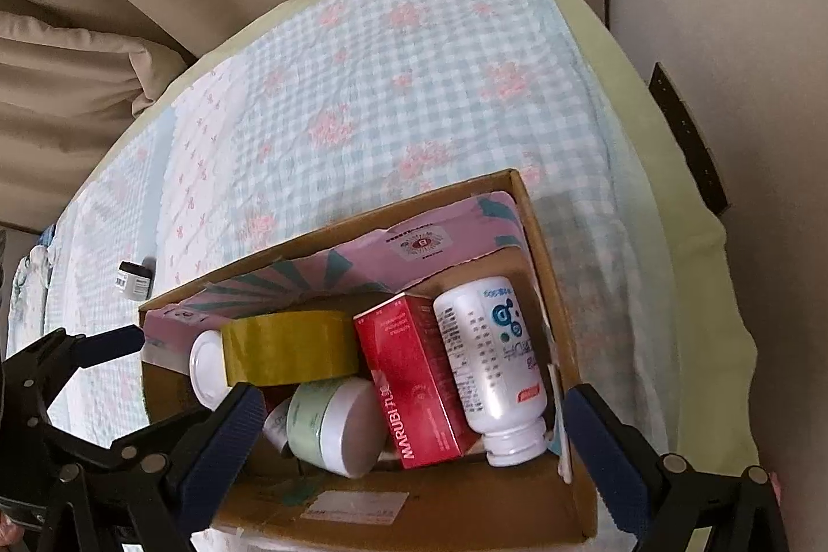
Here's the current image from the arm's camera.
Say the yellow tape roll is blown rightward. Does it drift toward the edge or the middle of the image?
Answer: the middle
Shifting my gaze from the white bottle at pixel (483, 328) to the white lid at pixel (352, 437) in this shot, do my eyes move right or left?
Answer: left
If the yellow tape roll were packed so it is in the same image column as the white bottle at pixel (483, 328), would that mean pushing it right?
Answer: yes
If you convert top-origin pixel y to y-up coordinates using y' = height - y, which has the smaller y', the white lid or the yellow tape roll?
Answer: the white lid
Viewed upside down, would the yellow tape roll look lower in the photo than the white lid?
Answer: yes
